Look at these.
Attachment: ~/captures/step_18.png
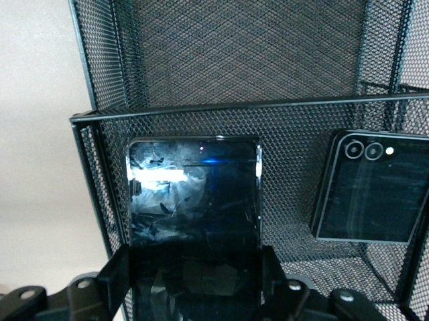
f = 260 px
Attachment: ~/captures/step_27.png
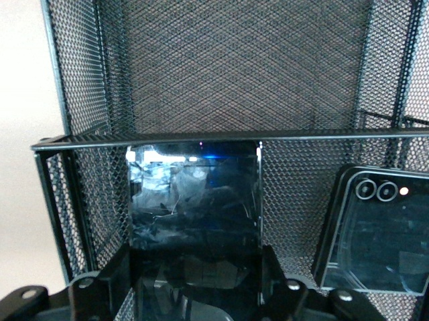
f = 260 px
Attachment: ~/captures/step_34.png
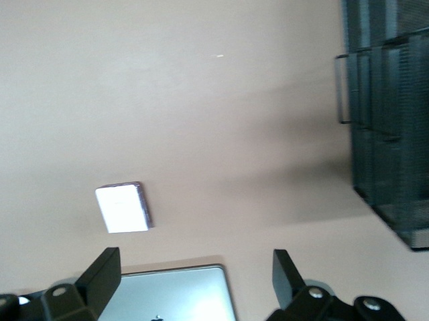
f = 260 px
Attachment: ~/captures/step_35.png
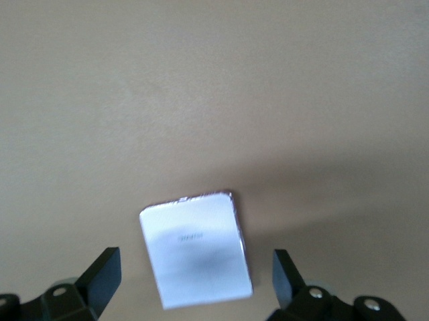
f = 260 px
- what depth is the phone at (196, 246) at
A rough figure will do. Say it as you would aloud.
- twenty-one centimetres
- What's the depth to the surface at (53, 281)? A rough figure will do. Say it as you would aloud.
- twenty-three centimetres
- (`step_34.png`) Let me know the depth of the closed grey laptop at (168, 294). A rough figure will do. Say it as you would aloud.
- forty-eight centimetres
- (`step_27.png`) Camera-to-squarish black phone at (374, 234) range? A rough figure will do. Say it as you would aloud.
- sixteen centimetres
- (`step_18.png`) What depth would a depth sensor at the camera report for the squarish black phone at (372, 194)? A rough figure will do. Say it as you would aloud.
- eighteen centimetres
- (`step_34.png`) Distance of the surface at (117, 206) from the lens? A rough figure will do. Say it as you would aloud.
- forty-three centimetres
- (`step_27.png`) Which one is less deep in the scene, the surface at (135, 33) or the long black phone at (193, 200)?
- the long black phone at (193, 200)
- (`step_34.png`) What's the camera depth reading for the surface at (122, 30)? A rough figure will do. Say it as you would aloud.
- thirty-seven centimetres
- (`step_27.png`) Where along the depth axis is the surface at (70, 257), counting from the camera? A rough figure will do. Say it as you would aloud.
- fifteen centimetres
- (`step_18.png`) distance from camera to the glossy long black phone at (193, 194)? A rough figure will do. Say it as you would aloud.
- thirteen centimetres
